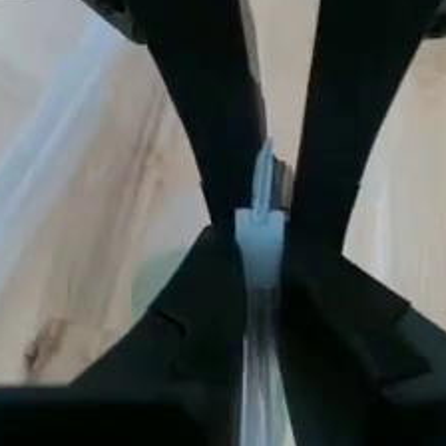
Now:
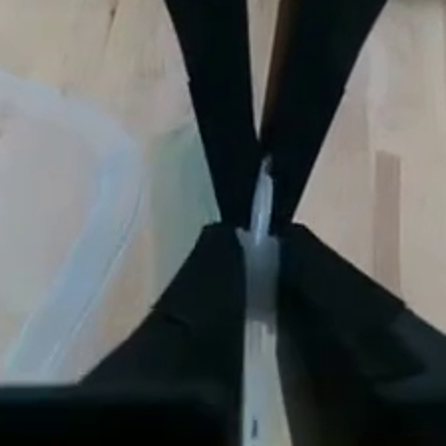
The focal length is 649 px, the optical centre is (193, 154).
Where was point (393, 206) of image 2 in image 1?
hidden
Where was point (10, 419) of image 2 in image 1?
on the gripper
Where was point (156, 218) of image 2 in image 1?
hidden
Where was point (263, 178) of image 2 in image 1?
moved
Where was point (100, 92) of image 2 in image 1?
out of view
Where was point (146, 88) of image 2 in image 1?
out of view
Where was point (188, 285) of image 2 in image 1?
on the gripper
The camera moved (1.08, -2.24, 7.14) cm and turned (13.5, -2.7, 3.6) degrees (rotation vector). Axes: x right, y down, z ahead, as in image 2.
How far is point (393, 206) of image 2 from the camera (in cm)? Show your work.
Match in image 1: hidden, so can't triangulate
Estimated depth ≈ 36.6 cm
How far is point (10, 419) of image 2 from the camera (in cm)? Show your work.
Match in image 1: it moves with the camera, so can't triangulate
Estimated depth ≈ 3.5 cm
